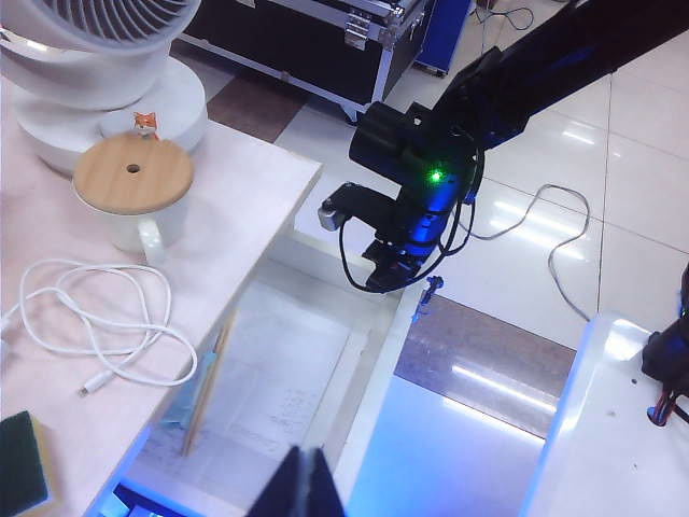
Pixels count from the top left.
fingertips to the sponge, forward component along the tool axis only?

Around 16.5 cm

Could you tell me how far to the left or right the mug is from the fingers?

19.3 cm left

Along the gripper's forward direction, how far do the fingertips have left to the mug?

Around 35.7 cm

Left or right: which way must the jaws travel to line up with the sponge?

Left

